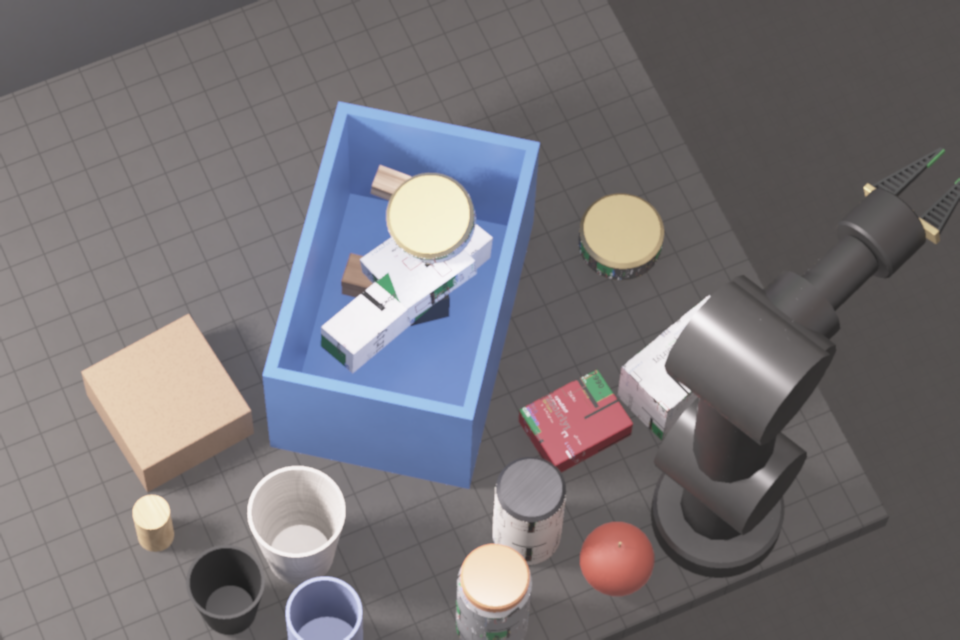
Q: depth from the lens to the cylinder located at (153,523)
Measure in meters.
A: approximately 2.84 m
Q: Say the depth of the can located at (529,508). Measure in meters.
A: approximately 2.79 m
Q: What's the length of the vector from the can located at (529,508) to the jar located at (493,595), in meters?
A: approximately 0.10 m
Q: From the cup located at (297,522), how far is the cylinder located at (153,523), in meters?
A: approximately 0.14 m
